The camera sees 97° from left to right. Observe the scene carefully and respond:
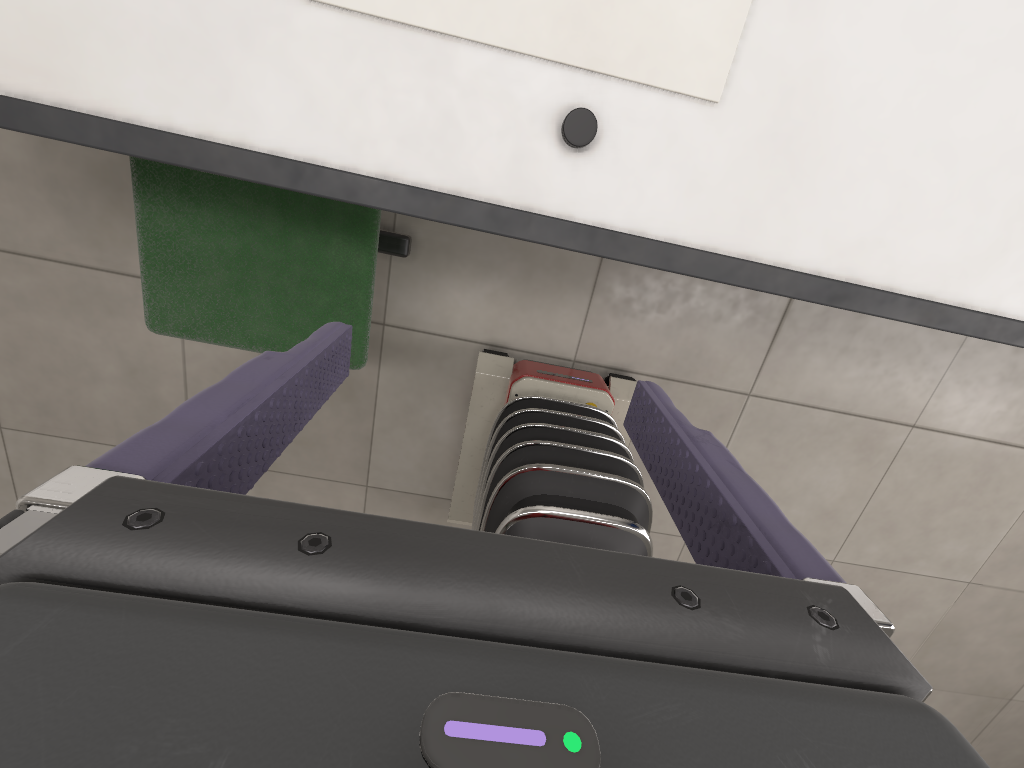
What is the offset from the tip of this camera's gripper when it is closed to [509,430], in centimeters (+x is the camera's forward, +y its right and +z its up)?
(86.2, 0.2, -11.2)

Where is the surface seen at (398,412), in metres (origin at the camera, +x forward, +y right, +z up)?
(1.508, -0.375, -0.094)

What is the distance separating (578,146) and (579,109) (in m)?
0.03

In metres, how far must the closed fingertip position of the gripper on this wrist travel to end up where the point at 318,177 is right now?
0.38

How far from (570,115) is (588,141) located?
29 millimetres

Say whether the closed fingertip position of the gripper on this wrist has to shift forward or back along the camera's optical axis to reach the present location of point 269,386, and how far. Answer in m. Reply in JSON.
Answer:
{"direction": "back", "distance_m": 0.076}

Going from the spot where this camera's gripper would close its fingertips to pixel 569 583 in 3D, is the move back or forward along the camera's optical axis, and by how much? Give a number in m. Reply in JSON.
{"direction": "back", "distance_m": 0.137}

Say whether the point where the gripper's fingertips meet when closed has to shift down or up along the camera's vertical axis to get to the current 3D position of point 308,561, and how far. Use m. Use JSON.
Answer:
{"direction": "down", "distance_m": 0.028}

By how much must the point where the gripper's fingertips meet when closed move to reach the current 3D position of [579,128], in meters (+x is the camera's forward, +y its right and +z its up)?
(0.235, 0.074, 0.245)

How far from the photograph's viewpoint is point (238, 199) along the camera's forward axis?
0.82 meters

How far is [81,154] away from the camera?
121.0 cm

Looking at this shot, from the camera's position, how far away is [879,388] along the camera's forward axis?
150.4 centimetres

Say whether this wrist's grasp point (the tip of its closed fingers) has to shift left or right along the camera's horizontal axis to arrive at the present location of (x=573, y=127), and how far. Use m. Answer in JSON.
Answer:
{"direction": "right", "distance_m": 0.068}

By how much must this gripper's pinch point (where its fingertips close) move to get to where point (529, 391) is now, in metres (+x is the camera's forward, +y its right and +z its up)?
(1.042, 0.056, -0.024)

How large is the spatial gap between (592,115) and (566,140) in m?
0.03

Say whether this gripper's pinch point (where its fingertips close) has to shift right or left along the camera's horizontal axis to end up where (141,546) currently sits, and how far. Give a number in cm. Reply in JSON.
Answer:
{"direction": "left", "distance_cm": 4.2}

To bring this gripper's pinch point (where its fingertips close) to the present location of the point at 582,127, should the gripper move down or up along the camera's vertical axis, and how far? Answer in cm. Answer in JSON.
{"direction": "up", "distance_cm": 24.6}

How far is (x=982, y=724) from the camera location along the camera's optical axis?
2.17m

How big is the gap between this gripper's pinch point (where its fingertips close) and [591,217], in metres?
0.34

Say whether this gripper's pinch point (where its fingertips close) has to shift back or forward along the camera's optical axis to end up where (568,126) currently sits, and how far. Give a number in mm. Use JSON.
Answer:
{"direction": "forward", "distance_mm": 234}
